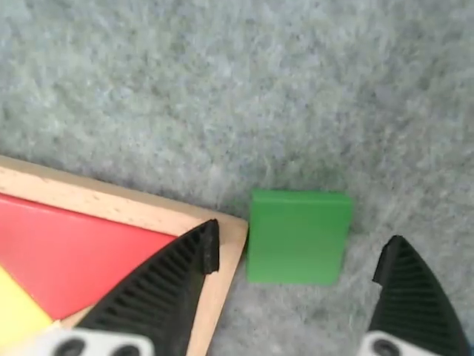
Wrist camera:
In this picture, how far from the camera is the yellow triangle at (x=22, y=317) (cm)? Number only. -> 13.2
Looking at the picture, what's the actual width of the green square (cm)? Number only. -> 3.5
